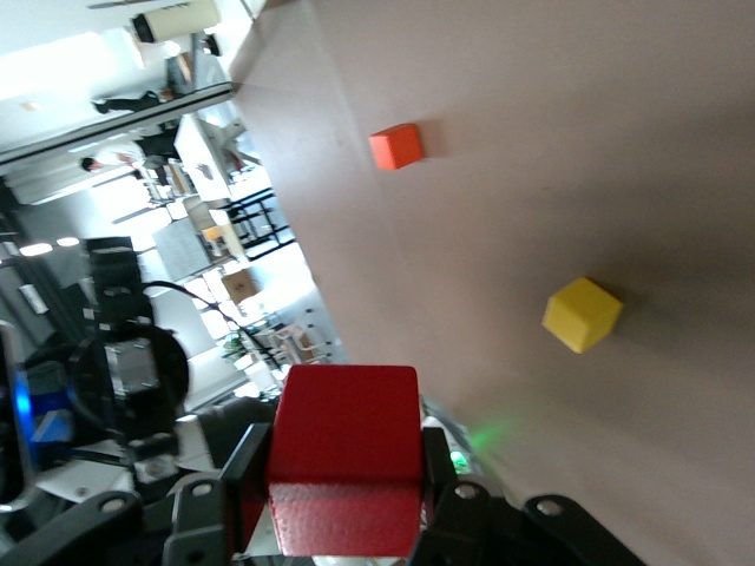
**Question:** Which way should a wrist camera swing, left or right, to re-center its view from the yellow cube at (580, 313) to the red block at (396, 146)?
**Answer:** left

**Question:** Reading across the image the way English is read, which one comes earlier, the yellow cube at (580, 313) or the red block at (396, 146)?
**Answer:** the red block

